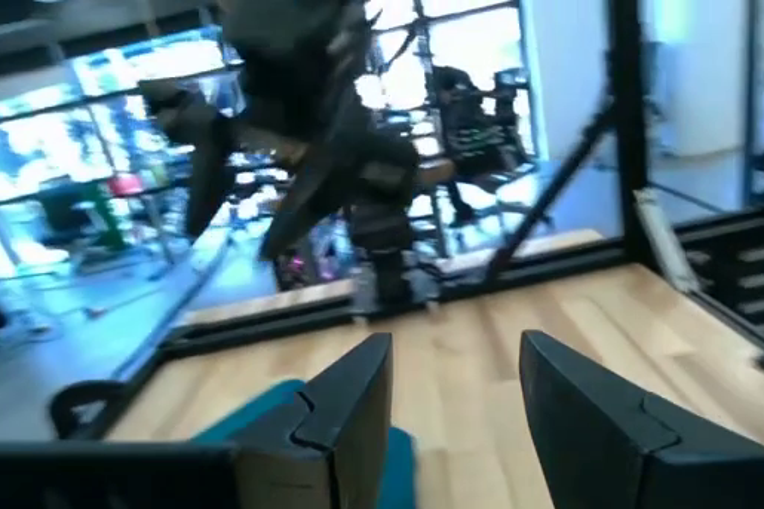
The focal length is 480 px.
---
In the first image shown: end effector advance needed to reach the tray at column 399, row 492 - 17 cm.
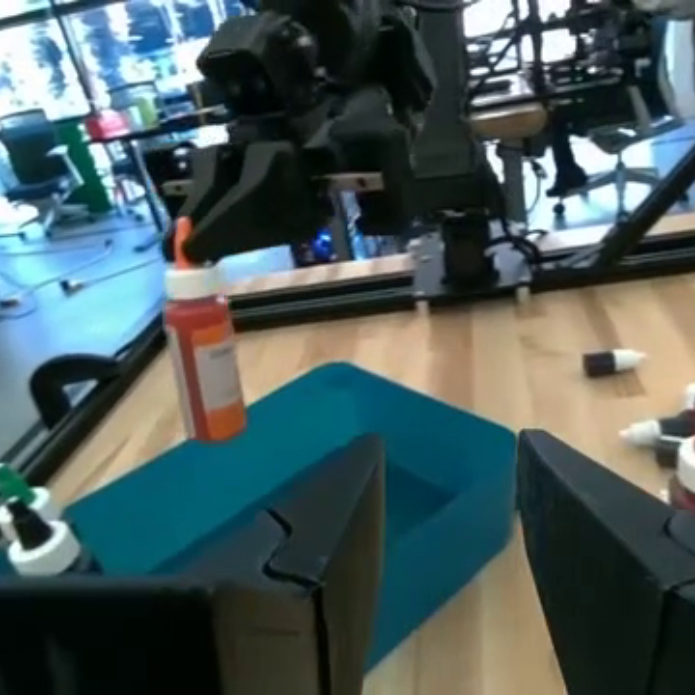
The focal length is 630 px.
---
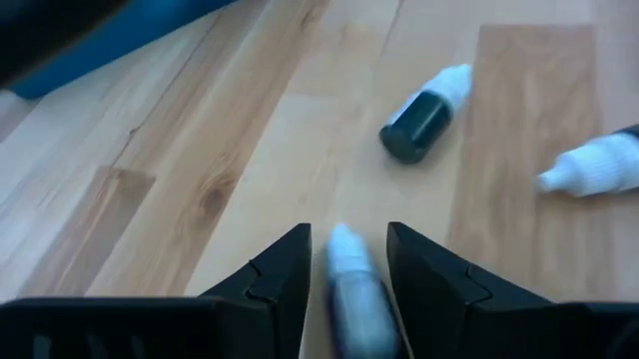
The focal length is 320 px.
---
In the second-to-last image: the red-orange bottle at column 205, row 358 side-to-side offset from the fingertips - Left: 11 cm.
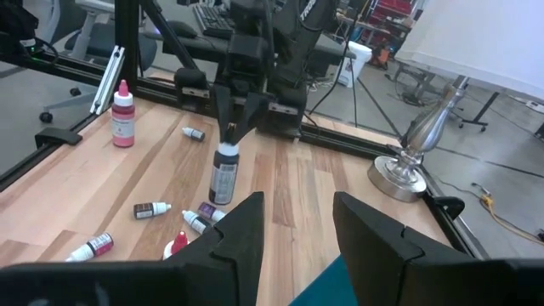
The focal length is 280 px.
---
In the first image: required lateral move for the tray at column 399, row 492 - Left.
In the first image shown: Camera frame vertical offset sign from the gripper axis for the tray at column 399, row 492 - Down.
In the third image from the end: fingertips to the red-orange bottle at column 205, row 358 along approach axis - 21 cm.
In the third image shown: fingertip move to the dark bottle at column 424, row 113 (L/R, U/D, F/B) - Right: 3 cm, then up: 4 cm, then forward: 3 cm.
